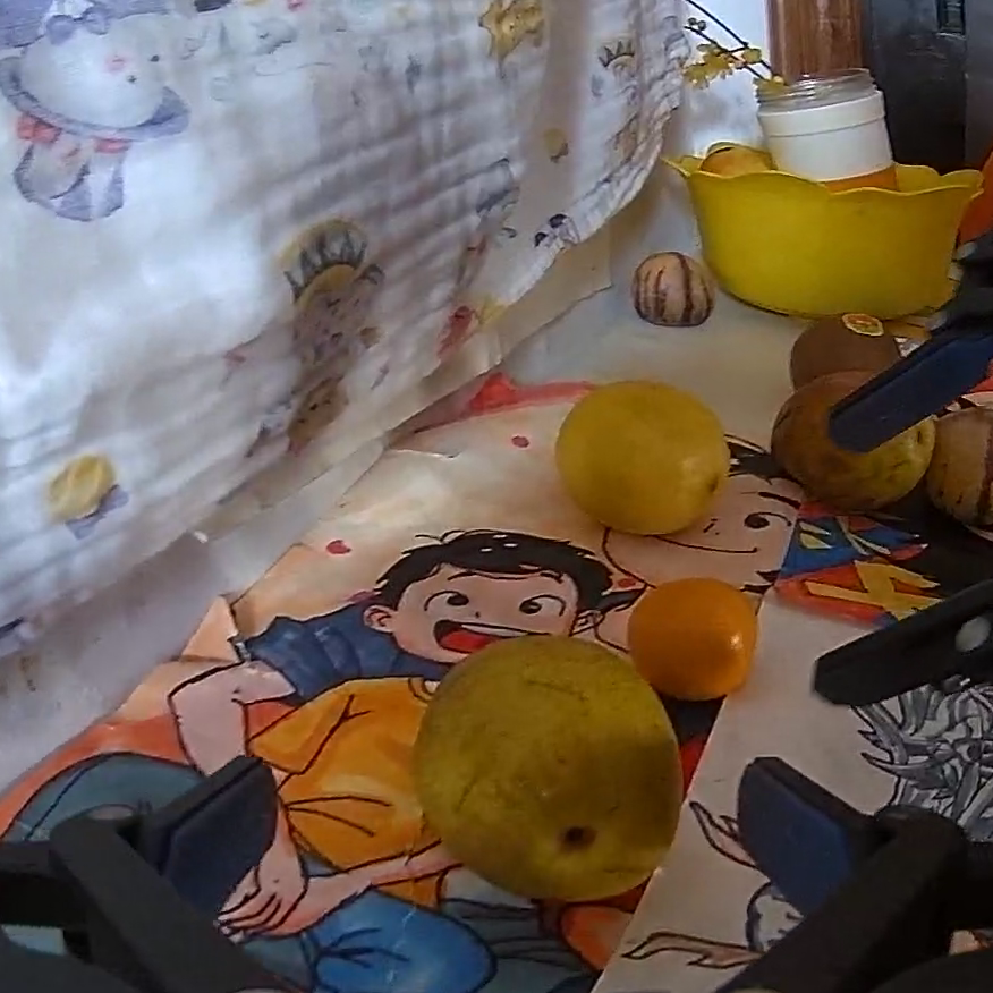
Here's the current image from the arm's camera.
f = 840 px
**Plotting raw top-origin pixel (x, y) centers on a standard y-up chart, which point sits nearer the chart's top, the orange at column 690, row 635 or the white-lidded jar?**
the orange

**Swinging the camera to the right, is the white-lidded jar lost from view later or earlier than the middle of the current shot?**
later

**Would pulling the white-lidded jar to the right bring it closer to the centre of the photo?**
no

**Would rotating the camera to the left push the yellow bowl at column 791, row 246 further from the centre of view?**
yes

**Sweeping upward from the bottom border of the picture, would the orange at column 690, row 635 be reached after the white-lidded jar?**
no

